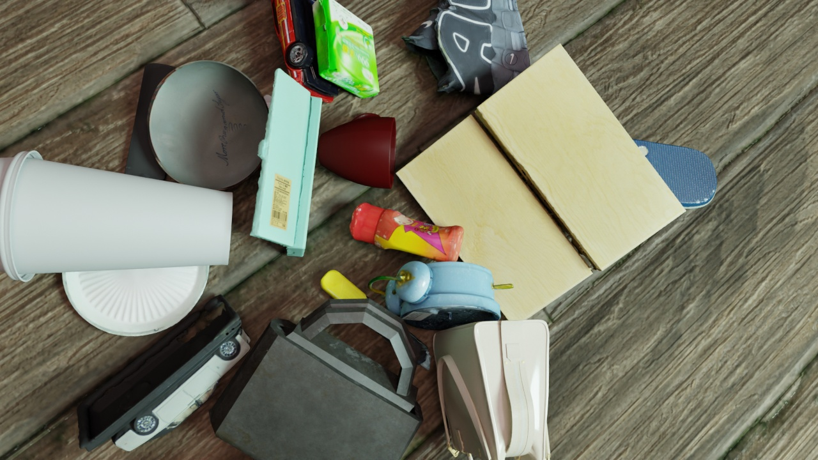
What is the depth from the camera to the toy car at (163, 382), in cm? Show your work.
Opposite edges: (80, 448), (240, 319)
True span parallel to the image plane ≈ 22.3 cm
Apparent span = √((240 − 80)² + (448 − 319)²) = 206 px
Focal length ≈ 590 px
Depth = focal length × true span / apparent span = 590 × 22.3 / 206 = 63.9 cm
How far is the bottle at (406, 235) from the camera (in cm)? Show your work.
Opposite edges: (351, 219), (460, 247)
True span parallel to the image plane ≈ 13.6 cm
Apparent span = √((460 − 351)² + (247 − 219)²) = 113 px
Depth = focal length × true span / apparent span = 590 × 13.6 / 113 = 71.0 cm
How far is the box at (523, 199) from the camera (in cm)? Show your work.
Opposite edges: (460, 258), (627, 132)
True span parallel to the image plane ≈ 25.8 cm
Apparent span = √((627 − 460)² + (258 − 132)²) = 209 px
Depth = focal length × true span / apparent span = 590 × 25.8 / 209 = 72.8 cm
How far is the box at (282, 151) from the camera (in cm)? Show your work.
Opposite edges: (295, 80), (277, 244)
True span parallel to the image plane ≈ 18.8 cm
Apparent span = √((295 − 277)² + (244 − 80)²) = 165 px
Depth = focal length × true span / apparent span = 590 × 18.8 / 165 = 67.2 cm
